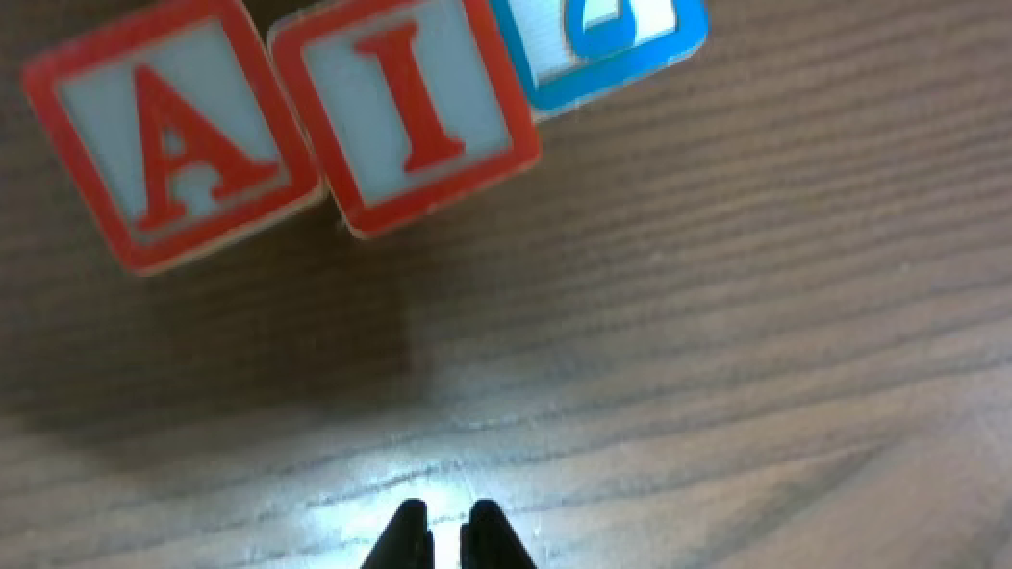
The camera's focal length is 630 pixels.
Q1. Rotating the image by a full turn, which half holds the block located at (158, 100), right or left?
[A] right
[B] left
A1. [B]

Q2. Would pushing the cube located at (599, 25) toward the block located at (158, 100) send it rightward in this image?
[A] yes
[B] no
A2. [B]

